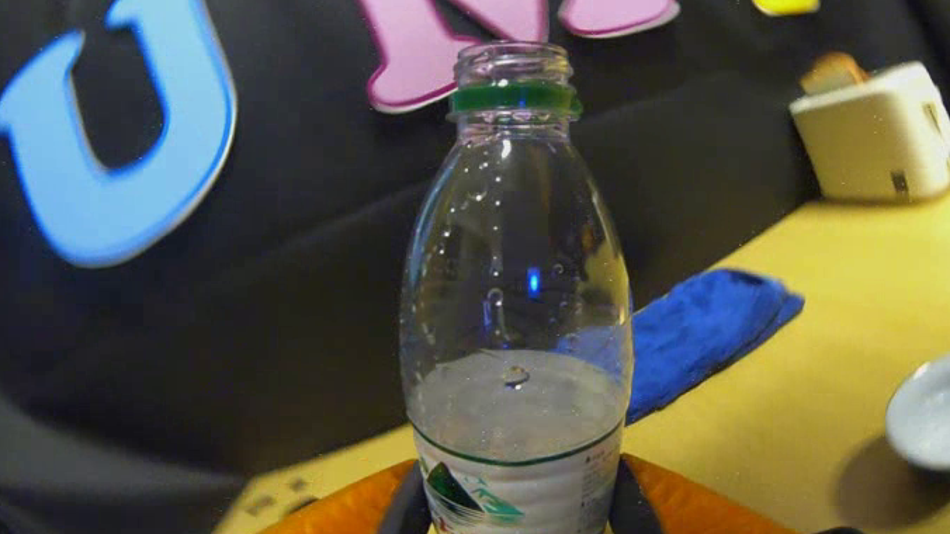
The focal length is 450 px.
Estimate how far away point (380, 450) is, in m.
0.408
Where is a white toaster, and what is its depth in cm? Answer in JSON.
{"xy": [880, 144], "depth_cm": 37.8}
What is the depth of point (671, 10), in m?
0.385
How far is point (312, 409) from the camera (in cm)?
41.9
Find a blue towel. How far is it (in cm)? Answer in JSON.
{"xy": [724, 308], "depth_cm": 34.1}
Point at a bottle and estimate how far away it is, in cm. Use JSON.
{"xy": [512, 322], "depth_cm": 9.5}
